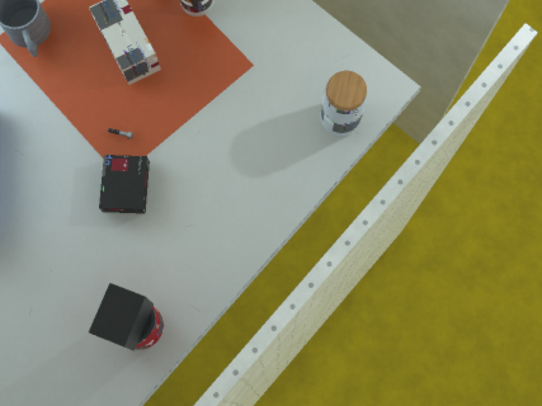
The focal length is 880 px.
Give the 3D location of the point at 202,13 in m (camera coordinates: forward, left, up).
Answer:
(1.512, 0.118, 0.327)

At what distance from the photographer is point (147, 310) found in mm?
1265

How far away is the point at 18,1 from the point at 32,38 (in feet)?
0.234

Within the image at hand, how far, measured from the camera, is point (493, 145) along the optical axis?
2418mm

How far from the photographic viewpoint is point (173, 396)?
226.5 cm

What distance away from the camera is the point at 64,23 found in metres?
1.517

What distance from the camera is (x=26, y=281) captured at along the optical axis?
141.4 centimetres

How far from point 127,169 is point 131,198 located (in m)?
0.049

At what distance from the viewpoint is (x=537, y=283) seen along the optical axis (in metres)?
2.327

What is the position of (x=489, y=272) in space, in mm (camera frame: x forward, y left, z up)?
(2335, -583, -185)

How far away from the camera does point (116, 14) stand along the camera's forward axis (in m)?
1.444

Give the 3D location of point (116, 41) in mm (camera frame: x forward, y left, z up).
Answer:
(1433, 252, 264)

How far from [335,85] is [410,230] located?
108.4 centimetres

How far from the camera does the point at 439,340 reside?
7.525ft

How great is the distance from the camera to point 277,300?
2.321 m
